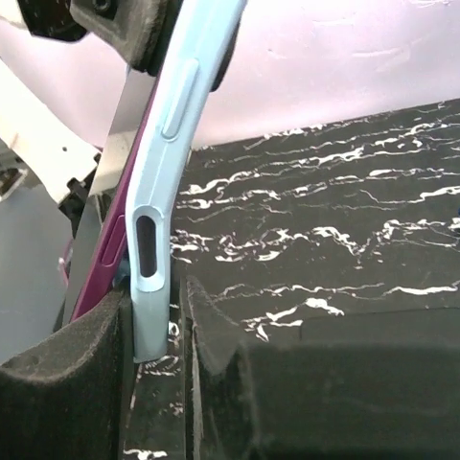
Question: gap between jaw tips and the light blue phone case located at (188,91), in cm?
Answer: 7.7

